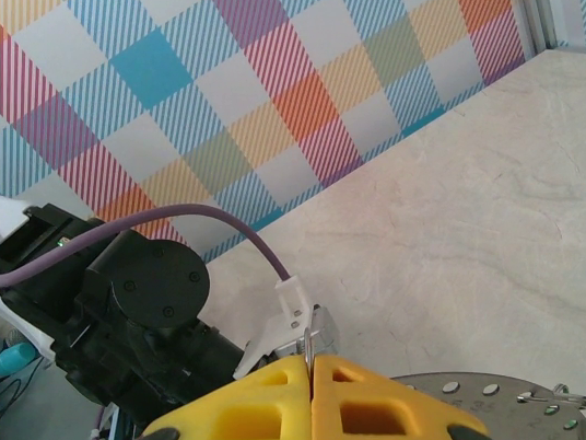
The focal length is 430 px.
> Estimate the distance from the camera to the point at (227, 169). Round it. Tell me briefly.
About 73 centimetres.
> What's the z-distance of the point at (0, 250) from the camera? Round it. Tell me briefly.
Approximately 30 centimetres.
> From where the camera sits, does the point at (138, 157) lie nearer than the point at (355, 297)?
no
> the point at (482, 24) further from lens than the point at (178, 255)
yes
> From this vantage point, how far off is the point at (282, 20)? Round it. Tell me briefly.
65 centimetres, roughly.
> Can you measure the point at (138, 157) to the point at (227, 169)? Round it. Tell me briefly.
It comes to 14 centimetres.
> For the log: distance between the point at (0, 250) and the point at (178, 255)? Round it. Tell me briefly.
About 13 centimetres apart.
